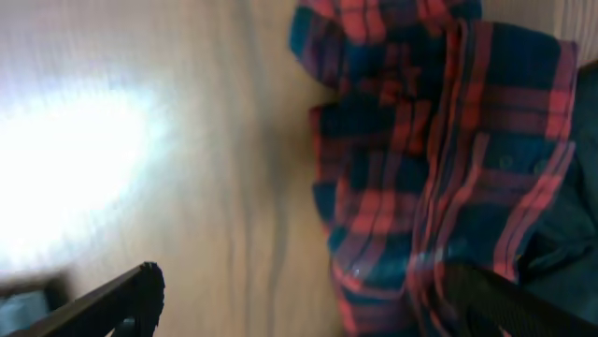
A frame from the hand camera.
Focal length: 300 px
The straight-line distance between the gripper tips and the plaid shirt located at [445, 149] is 14.8 cm.
